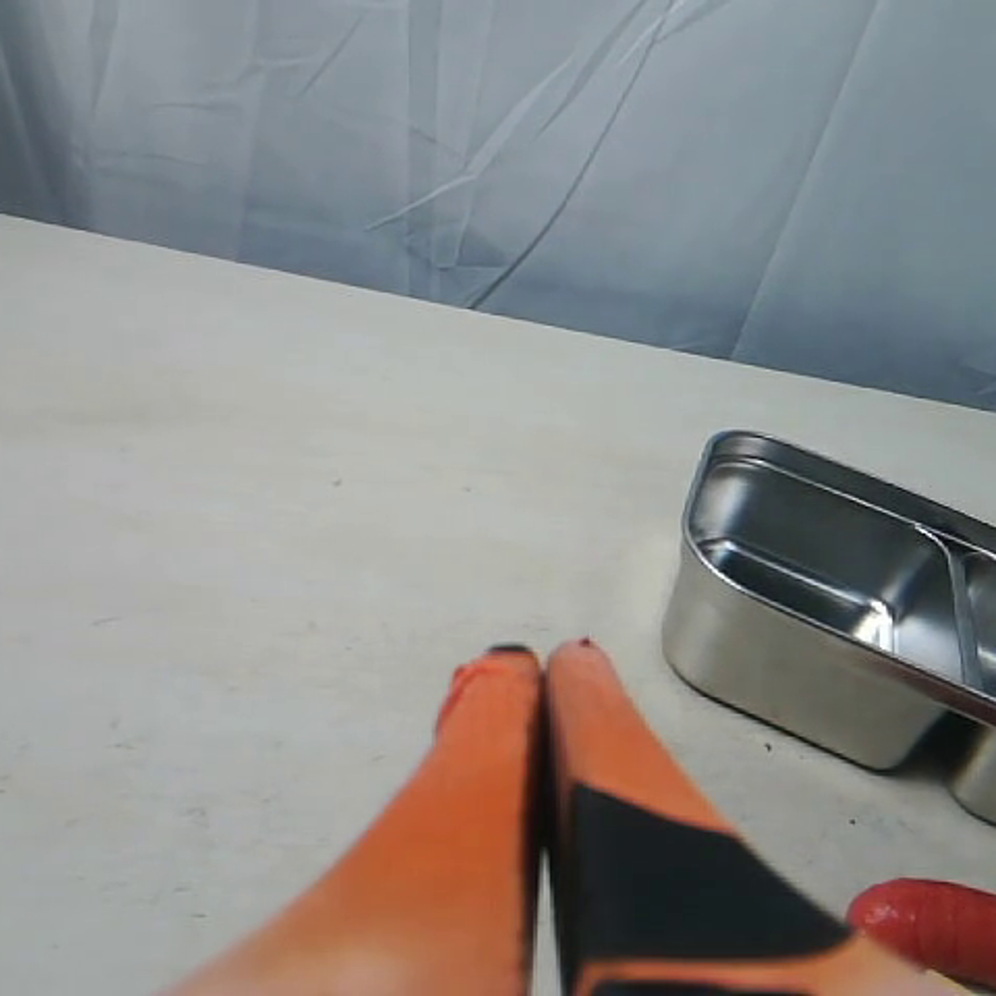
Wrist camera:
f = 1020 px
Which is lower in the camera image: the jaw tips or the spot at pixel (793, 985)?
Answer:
The spot at pixel (793, 985).
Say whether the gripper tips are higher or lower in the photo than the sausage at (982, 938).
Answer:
Higher.
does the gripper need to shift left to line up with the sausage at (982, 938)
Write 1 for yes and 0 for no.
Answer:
0
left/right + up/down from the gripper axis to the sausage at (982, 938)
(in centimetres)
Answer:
Right 13.7 cm, down 17.9 cm.
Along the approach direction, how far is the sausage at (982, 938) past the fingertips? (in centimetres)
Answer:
14.4 cm.
